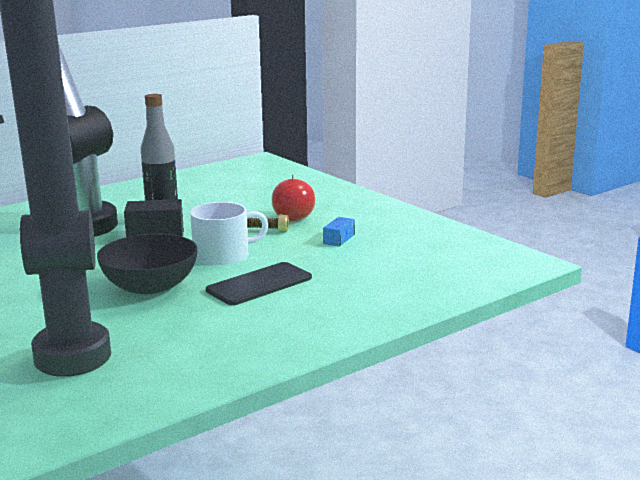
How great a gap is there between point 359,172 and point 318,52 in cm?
145.5

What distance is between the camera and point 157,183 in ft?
5.292

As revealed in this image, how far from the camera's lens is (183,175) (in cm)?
193.2

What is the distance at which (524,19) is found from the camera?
4146 millimetres

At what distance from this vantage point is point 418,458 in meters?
2.112

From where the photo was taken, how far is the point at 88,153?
155.8cm

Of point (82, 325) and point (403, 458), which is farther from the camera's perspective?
point (403, 458)

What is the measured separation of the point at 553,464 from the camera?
2083 mm

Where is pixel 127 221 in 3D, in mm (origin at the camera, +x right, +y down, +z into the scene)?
(-326, -31, 1537)

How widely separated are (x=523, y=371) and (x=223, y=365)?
1.515m

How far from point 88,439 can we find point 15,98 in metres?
0.388

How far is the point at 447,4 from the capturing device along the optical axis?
3.439 meters

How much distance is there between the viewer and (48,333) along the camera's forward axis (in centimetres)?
113.7

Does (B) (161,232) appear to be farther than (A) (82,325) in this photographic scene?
Yes

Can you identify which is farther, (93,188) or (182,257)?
(93,188)

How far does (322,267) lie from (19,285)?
47.0cm

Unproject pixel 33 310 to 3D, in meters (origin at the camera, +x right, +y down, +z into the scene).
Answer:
(-0.414, 0.102, 1.310)
